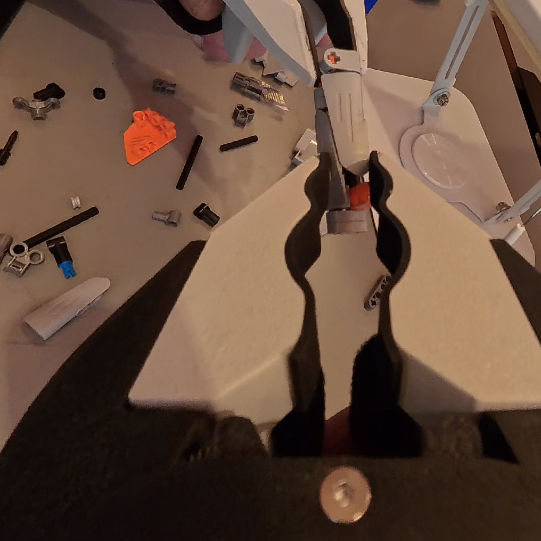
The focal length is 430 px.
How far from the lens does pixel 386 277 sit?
0.307m

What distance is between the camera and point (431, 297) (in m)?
0.078

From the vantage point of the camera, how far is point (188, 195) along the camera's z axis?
29.8cm

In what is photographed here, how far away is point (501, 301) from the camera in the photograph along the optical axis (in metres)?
0.075

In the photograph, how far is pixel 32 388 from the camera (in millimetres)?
242

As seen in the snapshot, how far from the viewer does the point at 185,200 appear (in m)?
0.296

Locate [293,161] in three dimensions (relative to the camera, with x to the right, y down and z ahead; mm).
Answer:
(19, -87, 321)

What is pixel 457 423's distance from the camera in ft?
0.200

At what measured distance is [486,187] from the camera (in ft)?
1.242

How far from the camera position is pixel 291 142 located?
0.339 metres
